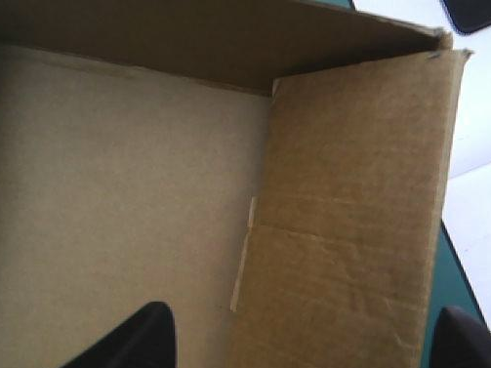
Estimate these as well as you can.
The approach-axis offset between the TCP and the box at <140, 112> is 168mm.
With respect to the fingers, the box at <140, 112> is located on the left.
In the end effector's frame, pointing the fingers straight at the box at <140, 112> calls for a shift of 90mm left and 29mm up.
